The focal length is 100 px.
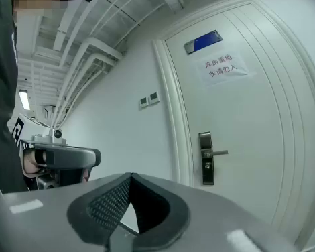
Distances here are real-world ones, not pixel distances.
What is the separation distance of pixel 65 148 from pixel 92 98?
1814mm

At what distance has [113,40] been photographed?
1083 mm

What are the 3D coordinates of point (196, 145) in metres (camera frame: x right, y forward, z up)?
(0.259, 0.660, -0.128)

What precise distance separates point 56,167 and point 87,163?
0.047 m

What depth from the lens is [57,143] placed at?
138 millimetres

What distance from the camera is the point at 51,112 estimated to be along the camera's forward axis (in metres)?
2.257

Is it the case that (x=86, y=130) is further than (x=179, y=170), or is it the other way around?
(x=86, y=130)

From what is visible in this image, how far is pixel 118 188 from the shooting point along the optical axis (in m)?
0.077

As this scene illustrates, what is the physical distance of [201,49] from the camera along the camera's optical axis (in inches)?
25.10

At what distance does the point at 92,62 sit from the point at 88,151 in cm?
145.4

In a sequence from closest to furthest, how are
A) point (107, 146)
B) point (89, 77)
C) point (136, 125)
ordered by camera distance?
point (136, 125)
point (107, 146)
point (89, 77)

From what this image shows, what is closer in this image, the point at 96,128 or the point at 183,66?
the point at 183,66

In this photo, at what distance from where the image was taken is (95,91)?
1.471 metres

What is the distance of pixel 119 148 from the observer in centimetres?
104.3

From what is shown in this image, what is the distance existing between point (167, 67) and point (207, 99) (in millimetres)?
402

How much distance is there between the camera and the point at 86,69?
3.559 ft

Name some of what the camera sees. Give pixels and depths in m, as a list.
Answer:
- lock plate [206,158]: 0.613 m
- paper notice [220,67]: 0.579 m

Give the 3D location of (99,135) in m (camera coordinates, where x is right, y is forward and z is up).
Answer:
(-0.826, 1.297, -0.145)
